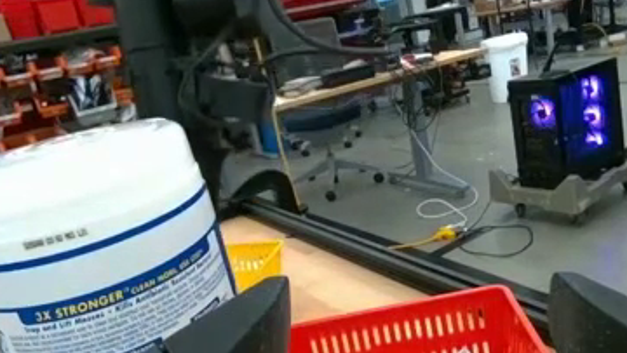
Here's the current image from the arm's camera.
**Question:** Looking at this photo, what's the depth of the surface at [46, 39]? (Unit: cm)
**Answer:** The camera is 183.1 centimetres from the surface at [46, 39].

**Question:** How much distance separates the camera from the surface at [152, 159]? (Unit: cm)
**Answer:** The depth is 19.2 centimetres.

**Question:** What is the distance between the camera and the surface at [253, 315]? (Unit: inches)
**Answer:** I'd say 3.3 inches.

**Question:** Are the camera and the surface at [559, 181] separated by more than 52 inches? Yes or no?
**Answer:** Yes

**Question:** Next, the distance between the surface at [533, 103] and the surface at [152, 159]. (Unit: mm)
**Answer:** approx 2305 millimetres

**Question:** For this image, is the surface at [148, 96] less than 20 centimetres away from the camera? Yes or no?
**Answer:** No

